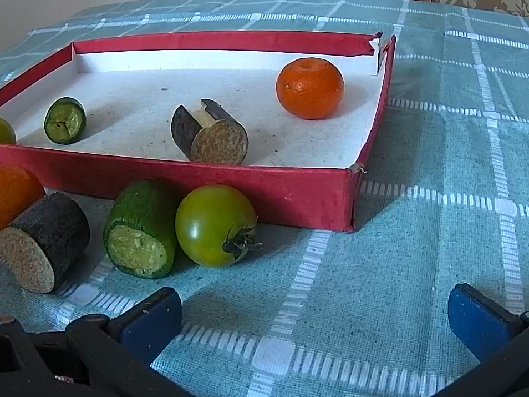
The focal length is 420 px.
| estimated 3D distance, the checked tablecloth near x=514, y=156 to the green tomato near x=215, y=225 | 18.3 centimeters. |
| grip width for the green tomato | 3.3 centimeters. |
| closer to viewer the checked tablecloth vs the dark eggplant chunk | The dark eggplant chunk. |
